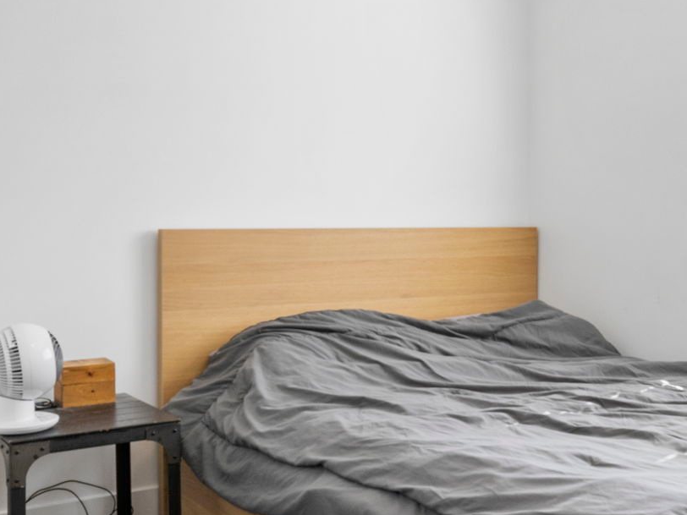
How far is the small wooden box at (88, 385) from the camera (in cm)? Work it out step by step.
Endpoints: (54, 386), (115, 386)
Real size ≈ 18.5 cm
Apparent size = 115 - 54 = 61 px
Focal length ≈ 960 px
Depth = focal length × real size / apparent size = 960 × 18.5 / 61 = 291.1 cm
